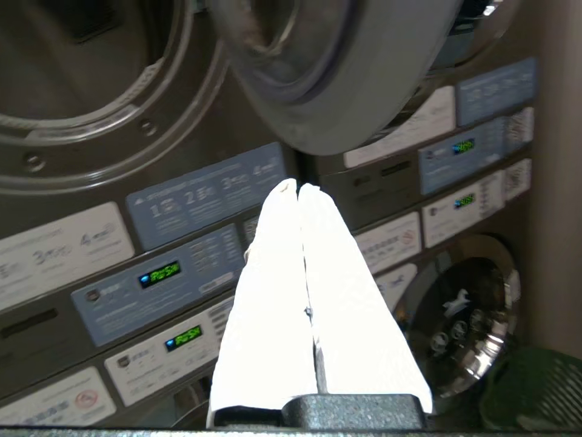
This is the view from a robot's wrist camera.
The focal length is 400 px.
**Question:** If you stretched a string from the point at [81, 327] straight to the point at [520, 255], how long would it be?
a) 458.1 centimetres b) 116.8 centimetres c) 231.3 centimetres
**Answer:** b

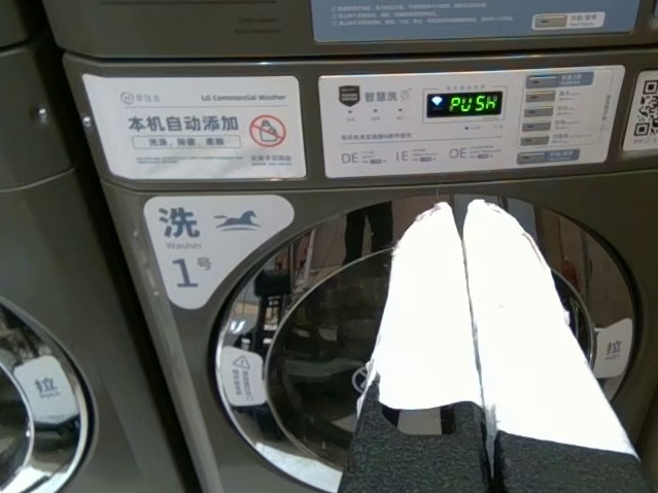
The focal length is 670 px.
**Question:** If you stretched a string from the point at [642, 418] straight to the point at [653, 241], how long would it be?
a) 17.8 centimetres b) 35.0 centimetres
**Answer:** b

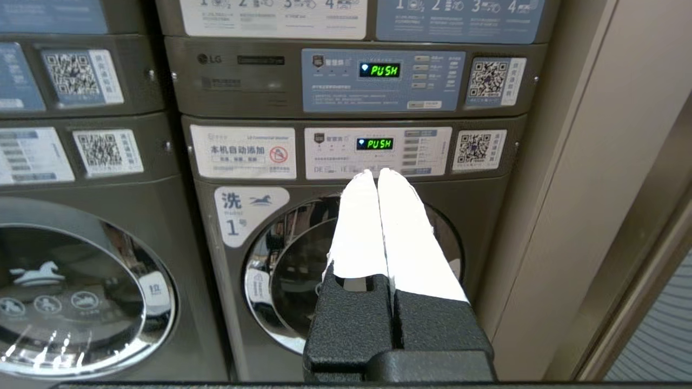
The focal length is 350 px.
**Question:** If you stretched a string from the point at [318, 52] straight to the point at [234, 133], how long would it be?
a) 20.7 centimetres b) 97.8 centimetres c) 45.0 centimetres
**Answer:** a

